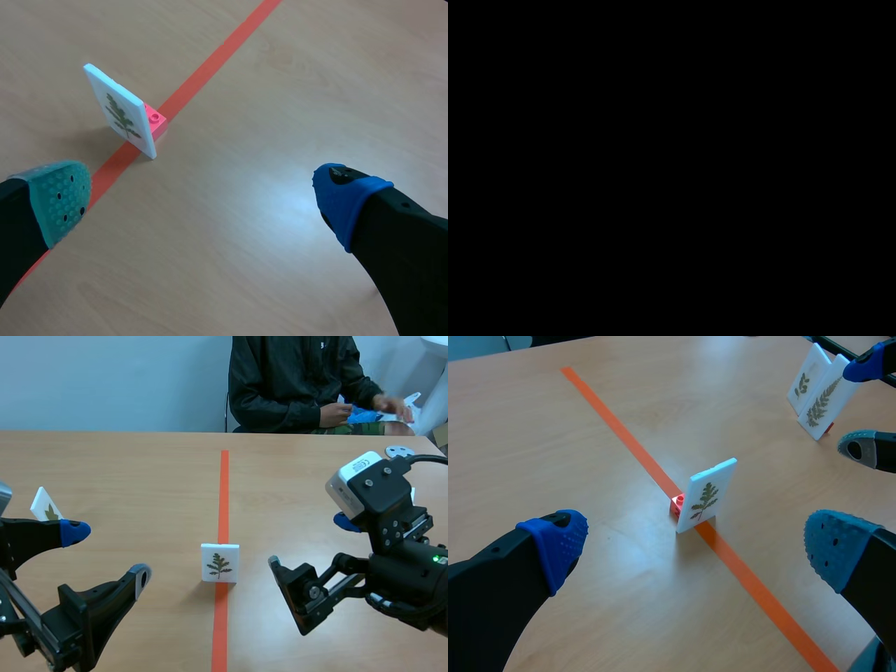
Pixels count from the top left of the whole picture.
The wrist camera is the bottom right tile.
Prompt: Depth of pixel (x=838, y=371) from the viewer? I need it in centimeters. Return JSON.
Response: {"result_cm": 37.4}

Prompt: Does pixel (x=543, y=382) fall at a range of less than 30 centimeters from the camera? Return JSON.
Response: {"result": false}

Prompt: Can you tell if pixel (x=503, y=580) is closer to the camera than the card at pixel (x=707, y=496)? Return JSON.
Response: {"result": true}

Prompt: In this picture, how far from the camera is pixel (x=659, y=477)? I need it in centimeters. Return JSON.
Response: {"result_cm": 35.0}

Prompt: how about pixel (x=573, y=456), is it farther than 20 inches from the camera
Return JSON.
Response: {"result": false}

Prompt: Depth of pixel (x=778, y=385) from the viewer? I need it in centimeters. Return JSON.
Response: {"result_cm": 50.1}

